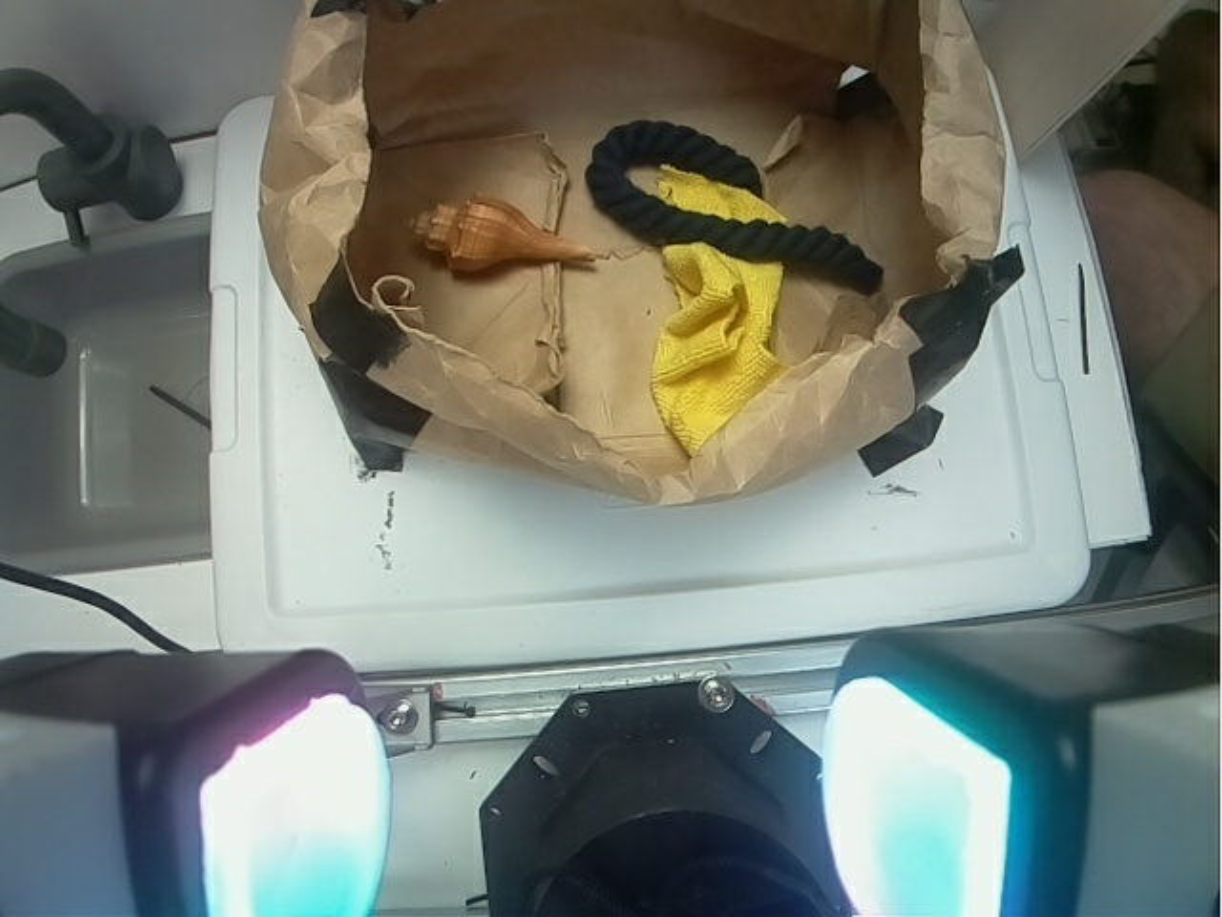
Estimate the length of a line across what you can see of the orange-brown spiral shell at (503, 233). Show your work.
Real span ≈ 2.9 cm
Opposite edges: (499, 200), (508, 266)
Span in pixels = √((508 - 499)² + (266 - 200)²) = 67 px
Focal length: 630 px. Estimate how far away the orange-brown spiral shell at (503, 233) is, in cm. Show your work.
Depth = focal length · real span / span in pixels = 630 · 2.9 / 67 = 27.3 cm
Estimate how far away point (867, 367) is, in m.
0.18
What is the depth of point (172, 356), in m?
0.38
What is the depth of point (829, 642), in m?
0.29
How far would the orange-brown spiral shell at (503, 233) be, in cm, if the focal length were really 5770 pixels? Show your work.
Depth = focal length · real span / span in pixels = 5770 · 2.9 / 67 = 249.7 cm
